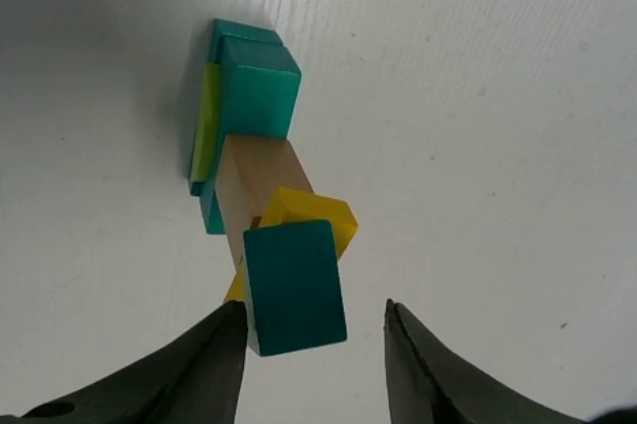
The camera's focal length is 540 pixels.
Operator: Looking at the gripper camera image, is the separate teal block at [292, 277] narrower than 0.6 in?
Robot: no
Operator: If the yellow block at [289, 206] had to go to where the top teal block at [223, 29] is, what would the move be in the camera's left/right, up/down and forward/back directions? A rough figure will do.
Robot: left 1 in, then up 3 in, then forward 2 in
Operator: Looking through the camera, how would the top teal block at [223, 29] have to move, left/right, up/down and forward/back, to end up at the separate teal block at [292, 277]? A rough figure will do.
Robot: right 1 in, then down 4 in, then back 2 in
